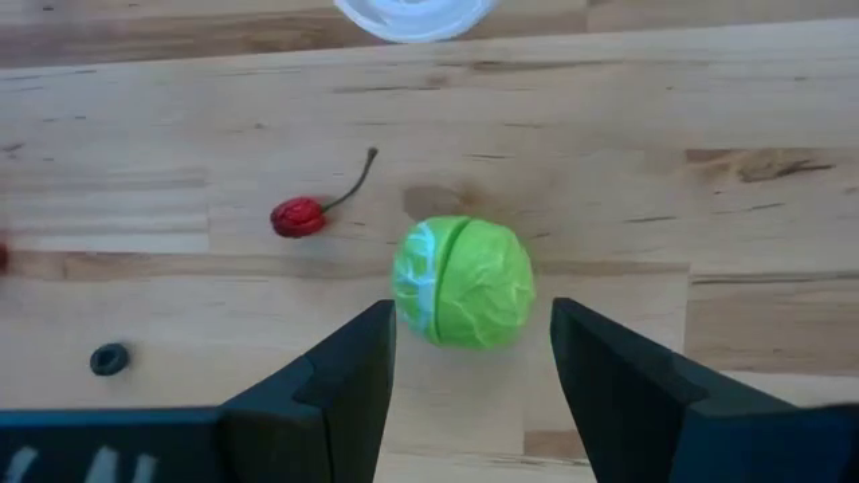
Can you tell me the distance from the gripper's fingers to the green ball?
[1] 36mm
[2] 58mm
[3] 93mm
1
